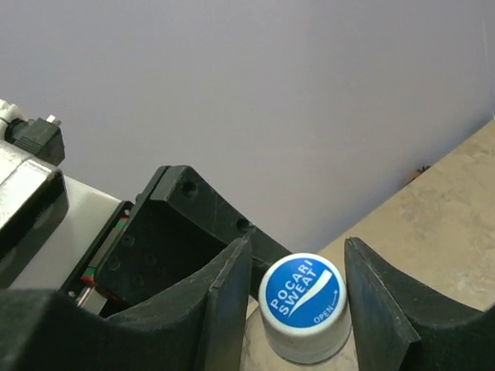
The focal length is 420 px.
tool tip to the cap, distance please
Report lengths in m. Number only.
0.014
